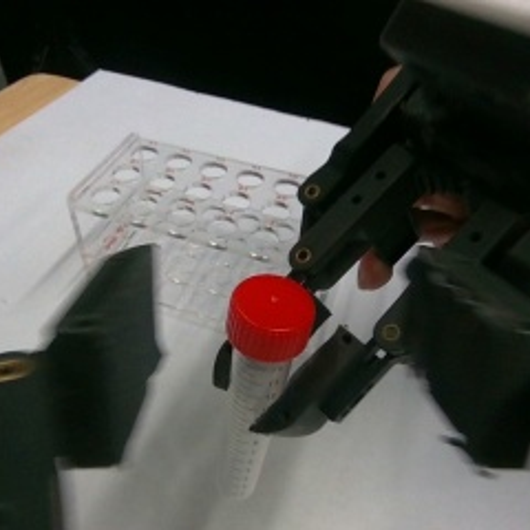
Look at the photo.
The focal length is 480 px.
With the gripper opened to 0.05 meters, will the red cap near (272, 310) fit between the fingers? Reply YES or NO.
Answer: YES
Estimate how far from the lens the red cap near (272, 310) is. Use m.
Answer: About 0.118 meters
